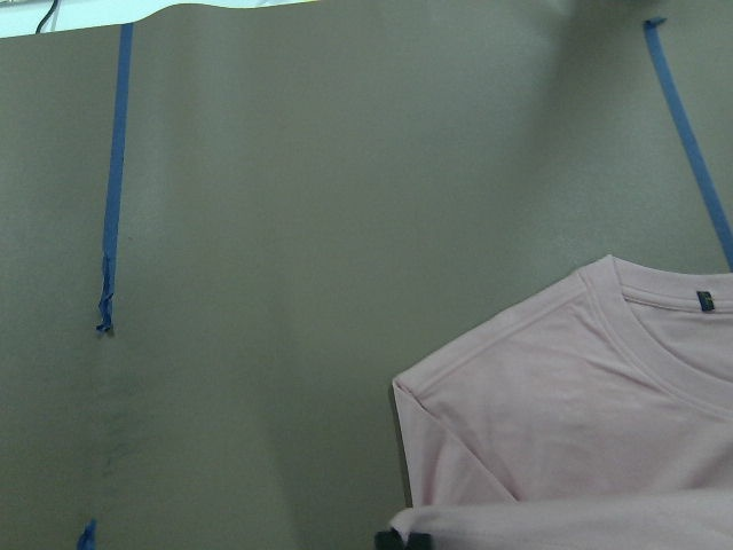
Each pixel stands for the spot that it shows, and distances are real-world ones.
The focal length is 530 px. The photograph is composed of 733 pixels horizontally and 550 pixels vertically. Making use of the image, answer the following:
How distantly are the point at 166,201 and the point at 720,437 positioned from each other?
0.37 m

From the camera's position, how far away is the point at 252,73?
1.316 feet

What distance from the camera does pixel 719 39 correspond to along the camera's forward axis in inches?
15.56

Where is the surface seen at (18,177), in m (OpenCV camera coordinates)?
(-0.249, -0.072, 0.379)

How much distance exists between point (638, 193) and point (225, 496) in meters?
0.32

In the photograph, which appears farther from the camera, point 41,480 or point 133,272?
point 133,272

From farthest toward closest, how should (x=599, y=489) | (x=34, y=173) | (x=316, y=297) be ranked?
(x=34, y=173) → (x=316, y=297) → (x=599, y=489)

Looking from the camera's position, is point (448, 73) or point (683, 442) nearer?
point (683, 442)

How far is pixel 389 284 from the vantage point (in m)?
0.34

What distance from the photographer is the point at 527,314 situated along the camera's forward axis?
0.33 m

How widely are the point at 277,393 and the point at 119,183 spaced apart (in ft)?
0.62

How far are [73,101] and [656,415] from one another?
451mm

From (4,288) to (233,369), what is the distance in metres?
0.17

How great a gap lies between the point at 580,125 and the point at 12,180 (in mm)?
405

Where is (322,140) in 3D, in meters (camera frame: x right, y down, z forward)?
(-0.032, -0.098, 0.379)

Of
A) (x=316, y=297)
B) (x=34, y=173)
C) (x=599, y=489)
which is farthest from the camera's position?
(x=34, y=173)

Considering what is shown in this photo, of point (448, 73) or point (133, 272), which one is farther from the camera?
point (448, 73)

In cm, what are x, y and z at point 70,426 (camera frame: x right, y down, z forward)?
(-17.7, 8.9, 31.8)

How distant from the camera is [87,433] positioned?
1.038ft

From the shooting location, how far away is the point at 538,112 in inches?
14.94

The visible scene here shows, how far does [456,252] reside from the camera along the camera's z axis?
13.62 inches

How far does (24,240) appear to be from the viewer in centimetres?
36.2

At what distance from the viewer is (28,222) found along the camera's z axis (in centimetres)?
36.6
